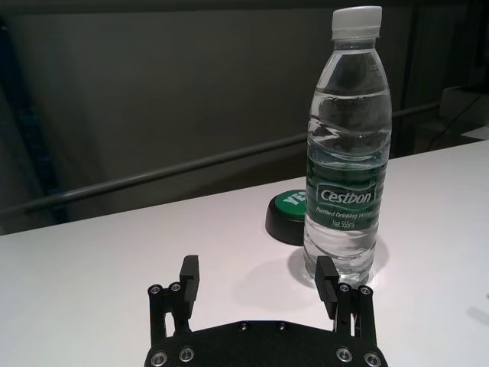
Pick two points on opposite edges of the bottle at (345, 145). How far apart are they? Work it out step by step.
Actual span: about 6.1 cm
Edges: (307, 144), (389, 147)
Span in pixels = sqrt((389 - 307)^2 + (147 - 144)^2) = 82 px
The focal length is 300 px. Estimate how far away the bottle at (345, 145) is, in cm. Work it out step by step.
Depth = focal length * actual span / span in pixels = 300 * 6.1 / 82 = 22.3 cm
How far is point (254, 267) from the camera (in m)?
0.31
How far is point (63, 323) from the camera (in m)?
0.26
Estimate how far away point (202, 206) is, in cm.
43.3
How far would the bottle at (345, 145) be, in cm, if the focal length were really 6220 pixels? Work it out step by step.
Depth = focal length * actual span / span in pixels = 6220 * 6.1 / 82 = 462.7 cm
